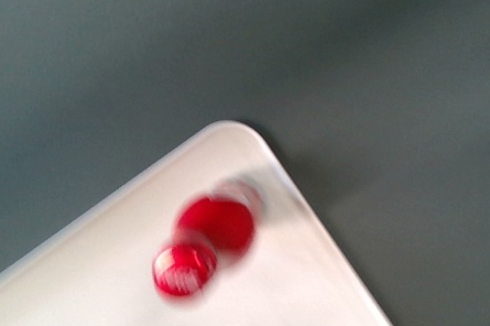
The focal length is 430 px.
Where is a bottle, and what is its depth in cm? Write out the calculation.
Location: (216, 225)
Edges: (182, 209), (227, 264)
Size in the image = √((227 - 182)² + (264 - 209)²) = 71 px
Physical size ≈ 4.5 cm
Depth = focal length · physical size / size in the image = 430 · 4.5 / 71 = 27.3 cm
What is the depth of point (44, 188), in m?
0.37
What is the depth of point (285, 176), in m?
0.36
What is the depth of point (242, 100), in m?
0.35
